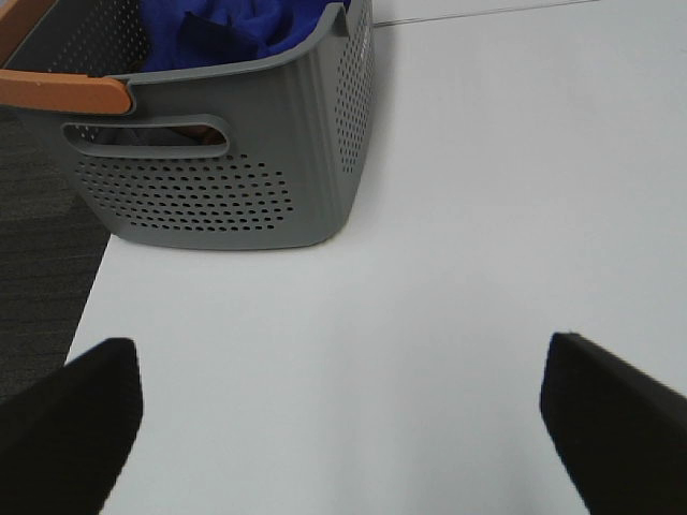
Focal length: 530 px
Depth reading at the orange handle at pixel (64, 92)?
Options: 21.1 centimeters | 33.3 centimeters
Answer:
33.3 centimeters
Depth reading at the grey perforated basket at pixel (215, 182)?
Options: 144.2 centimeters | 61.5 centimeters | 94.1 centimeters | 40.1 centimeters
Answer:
40.1 centimeters
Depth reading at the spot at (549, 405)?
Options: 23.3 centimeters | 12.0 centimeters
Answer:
12.0 centimeters
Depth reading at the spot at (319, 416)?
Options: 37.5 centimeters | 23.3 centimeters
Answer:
37.5 centimeters
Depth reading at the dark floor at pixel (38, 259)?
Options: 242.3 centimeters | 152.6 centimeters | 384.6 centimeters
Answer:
152.6 centimeters
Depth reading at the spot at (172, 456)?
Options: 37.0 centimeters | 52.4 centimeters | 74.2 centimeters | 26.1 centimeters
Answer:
37.0 centimeters
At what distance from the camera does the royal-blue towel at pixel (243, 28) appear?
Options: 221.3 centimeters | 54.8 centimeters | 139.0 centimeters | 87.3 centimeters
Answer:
54.8 centimeters
